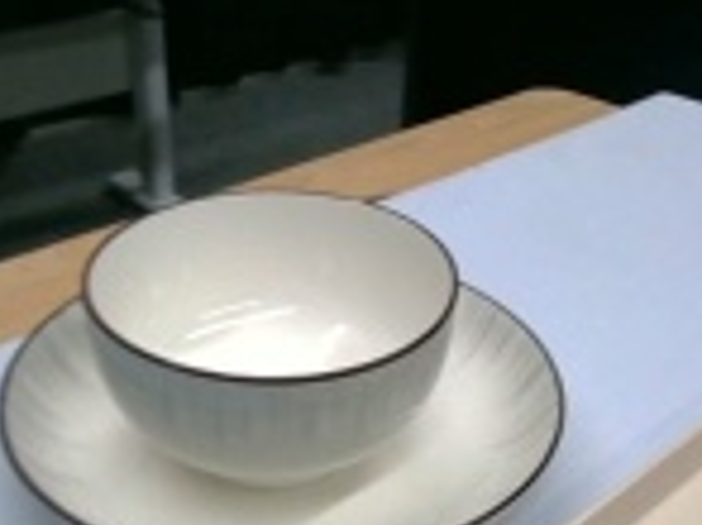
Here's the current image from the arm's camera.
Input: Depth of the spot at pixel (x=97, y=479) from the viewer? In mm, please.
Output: 331 mm
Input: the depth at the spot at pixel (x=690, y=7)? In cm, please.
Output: 100.0 cm
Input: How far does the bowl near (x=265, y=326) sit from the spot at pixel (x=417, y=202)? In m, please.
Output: 0.190 m
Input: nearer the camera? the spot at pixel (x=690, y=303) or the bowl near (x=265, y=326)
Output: the bowl near (x=265, y=326)
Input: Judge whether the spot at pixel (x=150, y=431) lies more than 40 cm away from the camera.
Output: nope
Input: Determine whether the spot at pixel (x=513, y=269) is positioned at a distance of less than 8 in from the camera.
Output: nope
